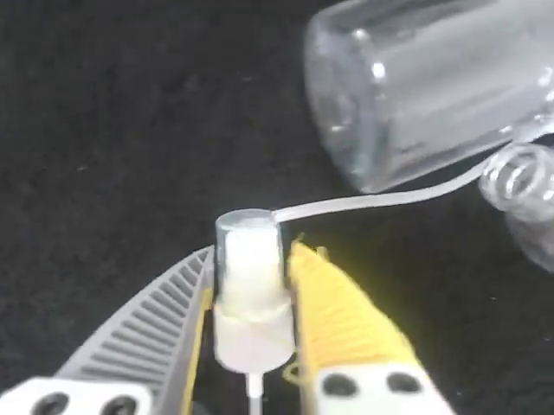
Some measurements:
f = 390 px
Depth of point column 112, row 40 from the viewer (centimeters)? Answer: 9.6 cm
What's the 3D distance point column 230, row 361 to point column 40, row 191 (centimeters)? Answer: 7.1 cm
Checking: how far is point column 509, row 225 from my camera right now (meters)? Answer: 0.134 m
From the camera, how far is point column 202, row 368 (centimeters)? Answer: 12.9 cm
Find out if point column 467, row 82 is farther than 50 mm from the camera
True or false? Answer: true
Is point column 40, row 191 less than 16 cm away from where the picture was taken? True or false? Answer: true
